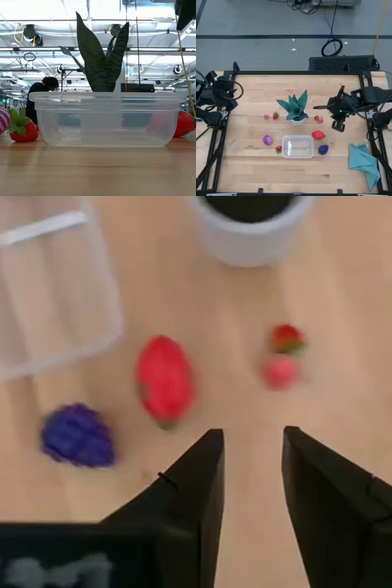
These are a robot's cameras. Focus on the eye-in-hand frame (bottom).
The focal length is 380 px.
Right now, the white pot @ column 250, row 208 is 206 mm from the gripper tips.
